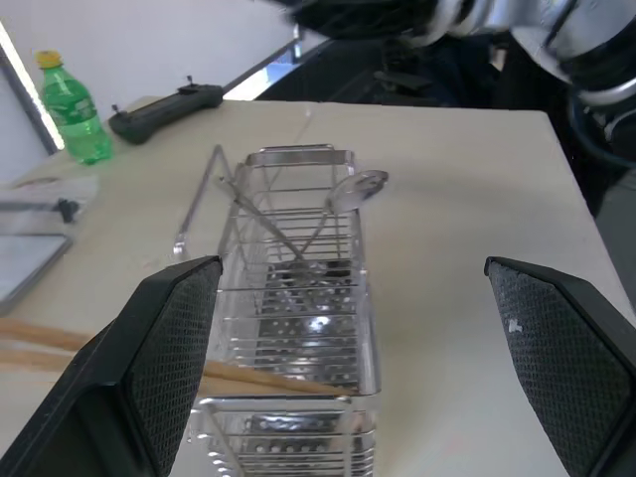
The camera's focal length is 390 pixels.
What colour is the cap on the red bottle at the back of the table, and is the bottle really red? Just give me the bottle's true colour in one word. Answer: Green
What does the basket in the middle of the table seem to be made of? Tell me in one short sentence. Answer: It seems to be made of shiny metal.
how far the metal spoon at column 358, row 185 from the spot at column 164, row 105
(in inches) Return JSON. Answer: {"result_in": 22.3}
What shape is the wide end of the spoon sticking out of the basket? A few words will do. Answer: A rounded oval bowl
